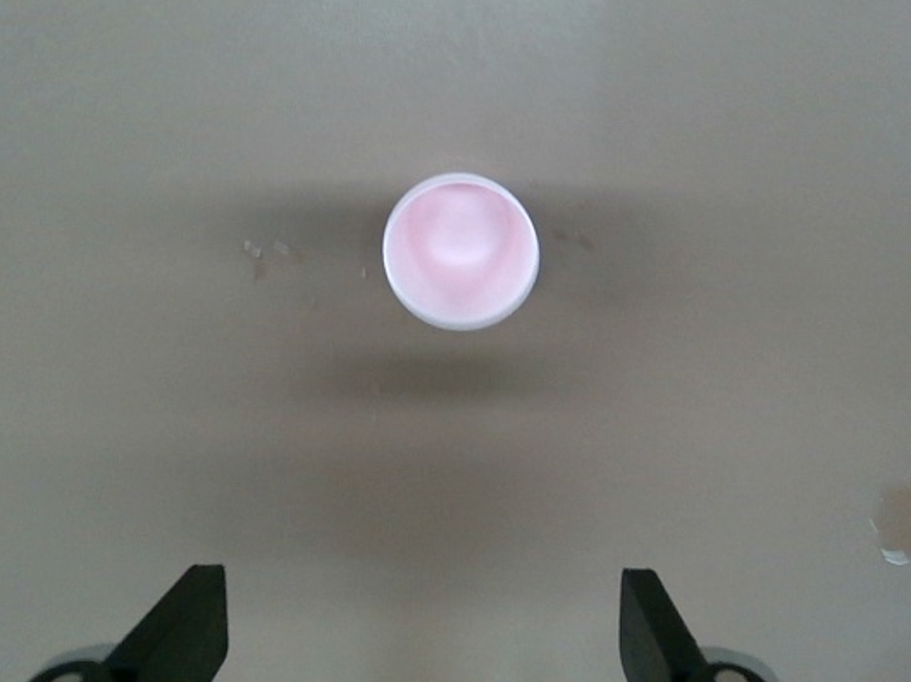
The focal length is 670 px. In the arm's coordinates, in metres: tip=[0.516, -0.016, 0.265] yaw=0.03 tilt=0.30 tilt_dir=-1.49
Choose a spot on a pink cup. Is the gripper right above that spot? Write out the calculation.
Pink cup: at (460, 247)
Going straight down, the gripper lands at: (442, 267)
Gap right in the image ≈ 0.012 m
Gap up in the image ≈ 0.018 m
Image right, in the arm's axes = (cos(yaw), sin(yaw)) = (cos(0.03), sin(0.03)) = (1.000, 0.030)
Image up, in the arm's axes = (-sin(yaw), cos(yaw)) = (-0.030, 1.000)
Move = gap right · image right + gap up · image up = 0.012 · (1.000, 0.030) + 0.018 · (-0.030, 1.000) = (0.011, 0.018) m
Goal = tip + move = (0.516, -0.016) + (0.011, 0.018) = (0.527, 0.002) m
Length of the move = √(0.011² + 0.018²) = 0.021 m
Lined up (within 0.02 m)? 0.021 ≥ 0.02, so no
